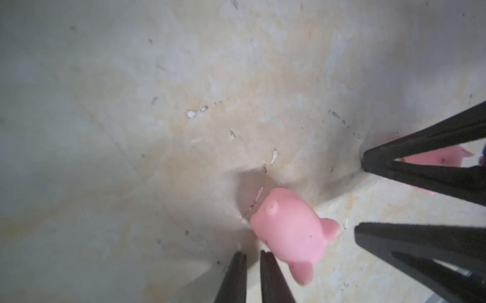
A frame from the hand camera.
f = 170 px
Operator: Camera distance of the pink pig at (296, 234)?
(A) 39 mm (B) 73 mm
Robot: (B) 73 mm
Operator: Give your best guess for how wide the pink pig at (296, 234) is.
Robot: 26 mm
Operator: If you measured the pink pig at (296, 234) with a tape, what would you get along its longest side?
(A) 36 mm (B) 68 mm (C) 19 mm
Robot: (A) 36 mm
